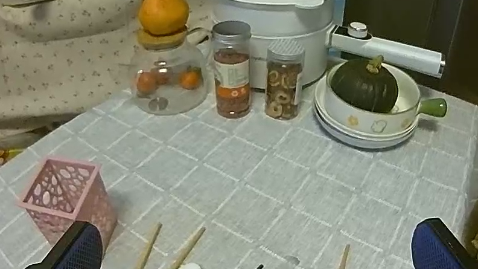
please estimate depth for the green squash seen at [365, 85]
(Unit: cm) 51.3
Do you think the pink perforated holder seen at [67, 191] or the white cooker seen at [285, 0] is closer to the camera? pink perforated holder
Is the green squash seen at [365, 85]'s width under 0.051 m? no
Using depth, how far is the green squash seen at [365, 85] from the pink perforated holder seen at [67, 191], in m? 0.422
